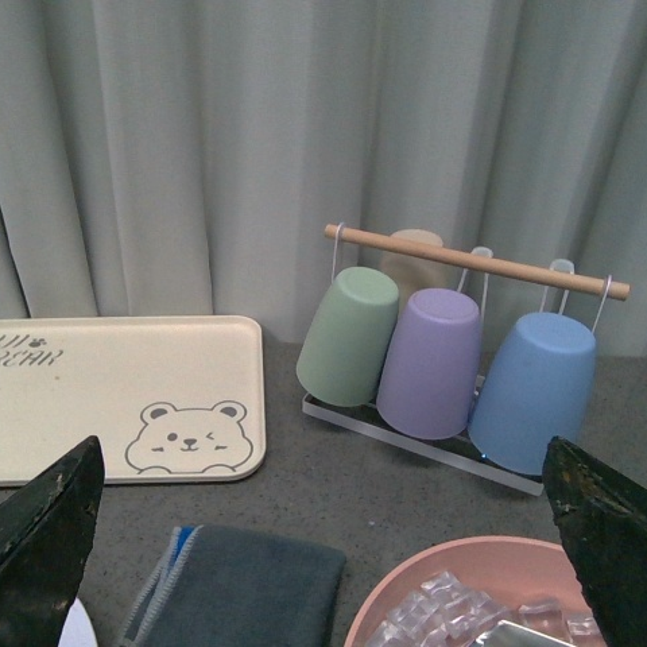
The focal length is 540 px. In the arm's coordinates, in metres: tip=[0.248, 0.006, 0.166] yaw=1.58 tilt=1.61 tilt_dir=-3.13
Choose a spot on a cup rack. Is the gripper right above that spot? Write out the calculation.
Cup rack: pixel (479, 262)
Spot straight below the gripper: below the picture
Offset right in the picture ≈ 0.179 m
Offset up in the picture ≈ 0.380 m
Picture right, in the arm's axes = (cos(yaw), sin(yaw)) = (cos(1.58), sin(1.58)) = (-0.009, 1.000)
Picture up, in the arm's axes = (-sin(yaw), cos(yaw)) = (-1.000, -0.009)
Move = offset right · picture right + offset up · picture up = 0.179 · (-0.009, 1.000) + 0.380 · (-1.000, -0.009) = (-0.382, 0.176) m
New position = tip + move = (0.248, 0.006) + (-0.382, 0.176) = (-0.134, 0.182) m
Distance to move = √((-0.382)² + 0.176²) = 0.421 m
Lined up (within 0.02 m)? 0.421 ≥ 0.02, so no
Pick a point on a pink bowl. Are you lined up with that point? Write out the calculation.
Pink bowl: pixel (484, 593)
Spot straight below the gripper: below the picture
Offset right in the picture ≈ 0.106 m
Offset up in the picture ≈ 0.114 m
Picture right, in the arm's axes = (cos(yaw), sin(yaw)) = (cos(1.58), sin(1.58)) = (-0.009, 1.000)
Picture up, in the arm's axes = (-sin(yaw), cos(yaw)) = (-1.000, -0.009)
Move = offset right · picture right + offset up · picture up = 0.106 · (-0.009, 1.000) + 0.114 · (-1.000, -0.009) = (-0.115, 0.105) m
New position = tip + move = (0.248, 0.006) + (-0.115, 0.105) = (0.133, 0.111) m
Distance to move = √((-0.115)² + 0.105²) = 0.156 m
Lined up (within 0.02 m)? 0.156 ≥ 0.02, so no
